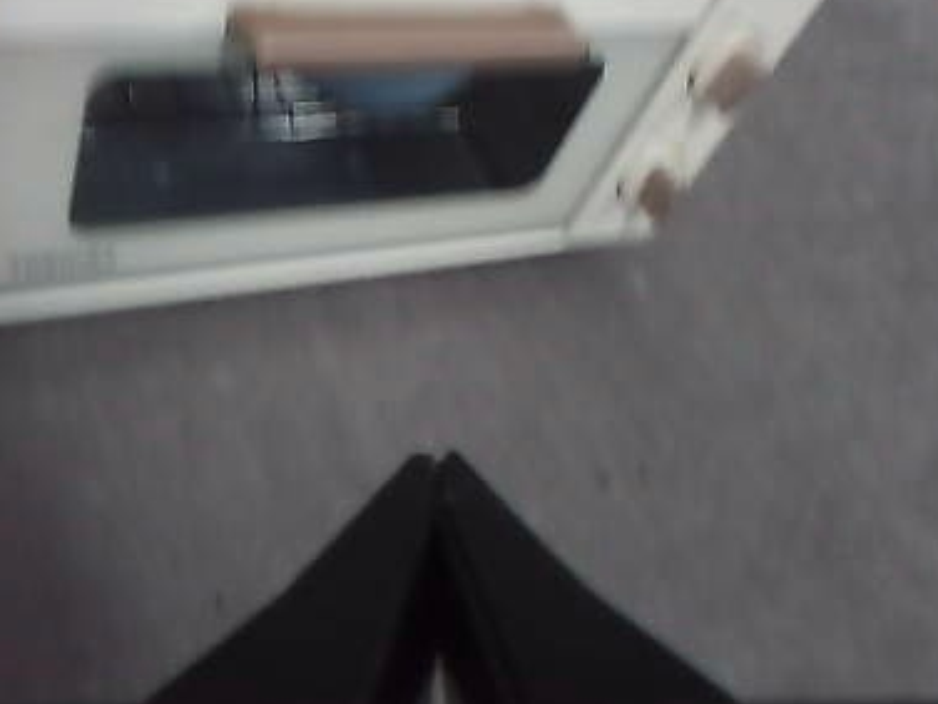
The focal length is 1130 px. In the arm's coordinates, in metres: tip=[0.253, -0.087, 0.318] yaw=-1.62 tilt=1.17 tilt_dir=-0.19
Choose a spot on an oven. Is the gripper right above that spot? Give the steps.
Oven: pixel (344, 13)
Where the gripper would land: below the picture
Gap right in the picture ≈ 0.002 m
Gap up in the picture ≈ 0.270 m
Picture right, in the arm's axes = (cos(yaw), sin(yaw)) = (cos(-1.62), sin(-1.62)) = (-0.049, -0.999)
Picture up, in the arm's axes = (-sin(yaw), cos(yaw)) = (0.999, -0.049)
Move = gap right * picture right + gap up * picture up = 0.002 * (-0.049, -0.999) + 0.270 * (0.999, -0.049) = (0.270, -0.015) m
Target = tip + move = (0.253, -0.087) + (0.270, -0.015) = (0.523, -0.102) m
Distance to move = sqrt(0.270^2 + (-0.015)^2) = 0.270 m
Lined up (within 0.02 m)? 0.270 >= 0.02, so no
